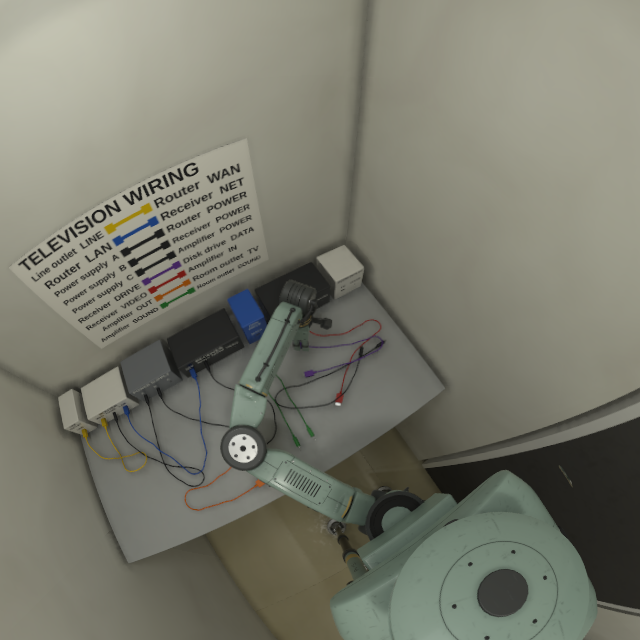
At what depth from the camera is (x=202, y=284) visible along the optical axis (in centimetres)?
86.1

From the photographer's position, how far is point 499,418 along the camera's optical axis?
745mm

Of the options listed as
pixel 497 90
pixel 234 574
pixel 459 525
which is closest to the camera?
pixel 459 525

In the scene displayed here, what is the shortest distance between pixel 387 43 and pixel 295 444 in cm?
102.4

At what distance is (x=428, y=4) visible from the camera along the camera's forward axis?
31.6 cm

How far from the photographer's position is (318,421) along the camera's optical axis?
0.876 metres

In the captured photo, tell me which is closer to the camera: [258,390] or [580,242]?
[580,242]

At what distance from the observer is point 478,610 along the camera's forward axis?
7.43 inches

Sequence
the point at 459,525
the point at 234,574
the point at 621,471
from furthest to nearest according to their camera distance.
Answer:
the point at 234,574 > the point at 621,471 > the point at 459,525

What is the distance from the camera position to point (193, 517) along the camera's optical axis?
2.377 feet

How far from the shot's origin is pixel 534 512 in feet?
1.152

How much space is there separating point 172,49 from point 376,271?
0.853 meters

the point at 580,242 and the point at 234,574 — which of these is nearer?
the point at 580,242

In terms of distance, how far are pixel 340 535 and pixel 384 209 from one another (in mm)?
1194

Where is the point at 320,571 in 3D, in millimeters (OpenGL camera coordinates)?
(3, -1283, -1229)

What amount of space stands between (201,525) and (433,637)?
754 mm

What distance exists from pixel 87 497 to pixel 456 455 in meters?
1.386

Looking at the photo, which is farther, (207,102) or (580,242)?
(207,102)

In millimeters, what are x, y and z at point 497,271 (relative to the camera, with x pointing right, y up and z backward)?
(359, 98, -555)

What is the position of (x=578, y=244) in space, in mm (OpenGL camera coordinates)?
(406, 119, -361)

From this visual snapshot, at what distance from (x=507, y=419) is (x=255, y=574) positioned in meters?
1.431

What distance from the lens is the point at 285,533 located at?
1331 mm

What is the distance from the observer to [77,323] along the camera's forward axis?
2.177 ft
